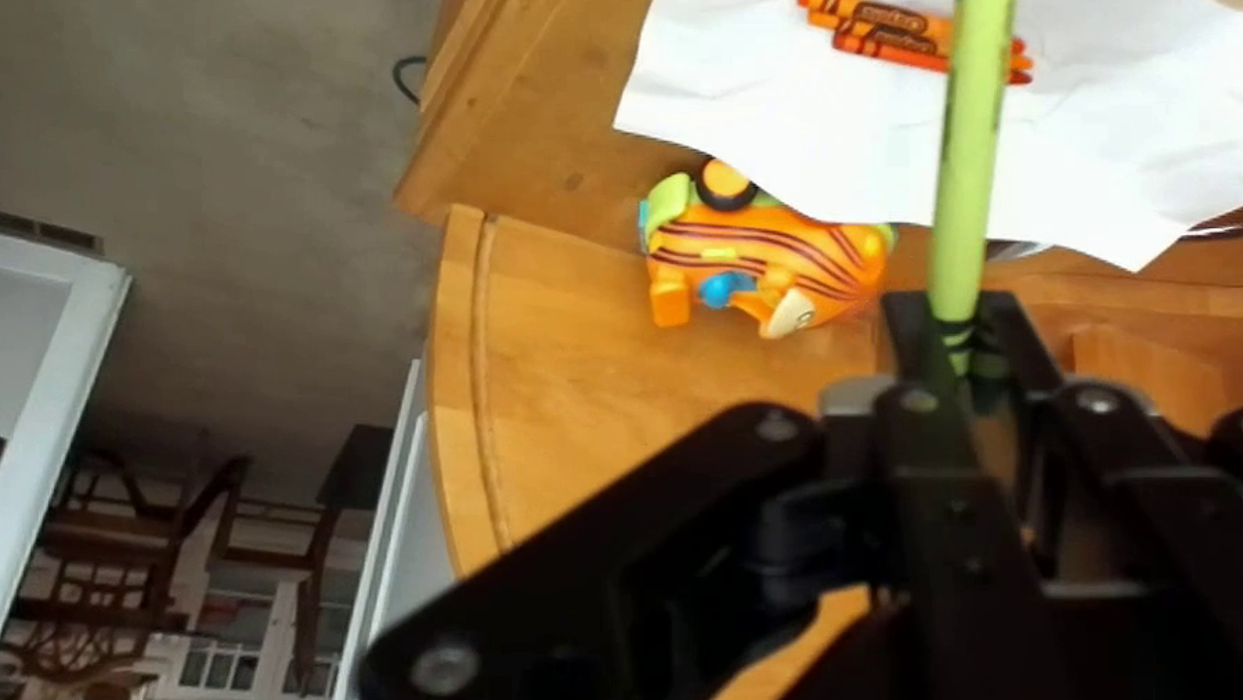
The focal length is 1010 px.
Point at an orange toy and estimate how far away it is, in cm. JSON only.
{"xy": [739, 253], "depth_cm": 46.6}
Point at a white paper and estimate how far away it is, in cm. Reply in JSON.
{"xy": [1188, 104], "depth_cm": 40.3}
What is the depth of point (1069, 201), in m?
0.48
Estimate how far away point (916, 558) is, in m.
0.09
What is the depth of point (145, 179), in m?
2.18
